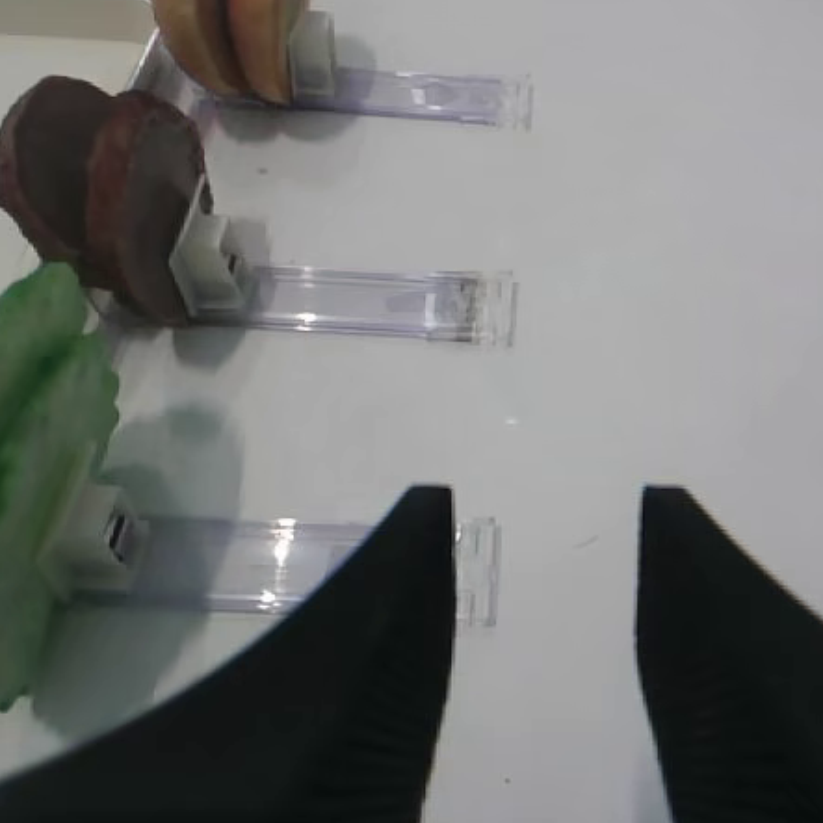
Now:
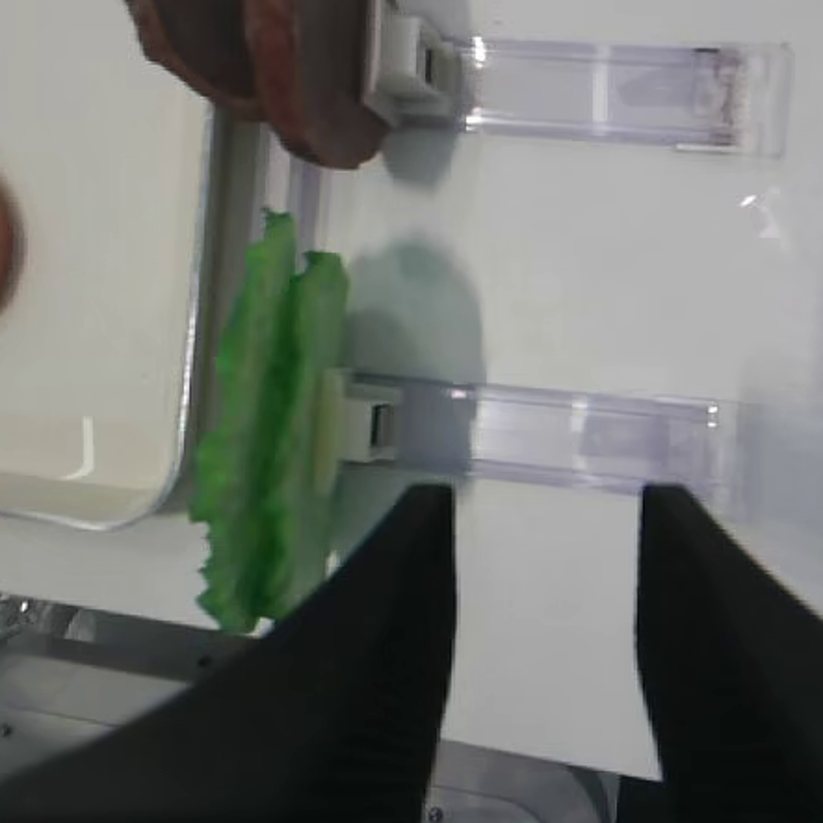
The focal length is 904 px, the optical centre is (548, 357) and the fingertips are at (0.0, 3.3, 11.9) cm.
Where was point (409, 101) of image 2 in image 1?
[208, 294]
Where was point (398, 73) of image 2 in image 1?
[203, 245]
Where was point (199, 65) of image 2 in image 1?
[37, 206]
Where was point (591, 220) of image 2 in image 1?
[355, 390]
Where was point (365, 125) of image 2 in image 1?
[167, 283]
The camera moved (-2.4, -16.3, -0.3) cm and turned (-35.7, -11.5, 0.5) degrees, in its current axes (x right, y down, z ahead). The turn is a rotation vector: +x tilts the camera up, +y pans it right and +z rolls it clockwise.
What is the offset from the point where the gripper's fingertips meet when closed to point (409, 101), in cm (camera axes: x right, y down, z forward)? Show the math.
In image 1: (208, 294)
Lens distortion: small
Without the rotation = (208, 294) rotated by (35.7, 11.5, -0.5) degrees = (340, -363)
Shift in y = -363 - 101 = -464 px
Pixels from centre = -363 - 357 = -720 px
Depth = (focal length × move down - pixels from centre × move ahead) / shift = (904 × (-16.3) - (-720) × (-0.3)) / (-464) = (-14735.2 - 216) / (-464) = -14951.2 / (-464) = 32.2 cm
Right of the camera = (x - centre x) × depth / focal length = (409 - 548) × 32.2 / 904 = -5.0 cm
Down from the camera = (y - centre y) × depth / focal length = (101 - 357) × 32.2 / 904 = -9.1 cm
Offset = (right, down, depth) - fingertips = (-5.0, -9.1, 32.2) - (0.0, 3.3, 11.9) = (-5.0, -12.4, 20.3) cm
Would closing now pinch that exact spot? no
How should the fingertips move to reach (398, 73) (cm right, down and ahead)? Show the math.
In image 1: (203, 245)
Lens distortion: small
Without the rotation = (203, 245) rotated by (35.7, 11.5, -0.5) degrees = (322, -441)
Shift in y = -441 - 73 = -514 px
Pixels from centre = -441 - 357 = -798 px
Depth = (focal length × move down - pixels from centre × move ahead) / shift = (904 × (-16.3) - (-798) × (-0.3)) / (-514) = (-14735.2 - 239.4) / (-514) = -14974.6 / (-514) = 29.1 cm
Right of the camera = (x - centre x) × depth / focal length = (398 - 548) × 29.1 / 904 = -4.8 cm
Down from the camera = (y - centre y) × depth / focal length = (73 - 357) × 29.1 / 904 = -9.1 cm
Offset = (right, down, depth) - fingertips = (-4.8, -9.1, 29.1) - (0.0, 3.3, 11.9) = (-4.8, -12.4, 17.2) cm
Would closing now pinch that exact spot? no
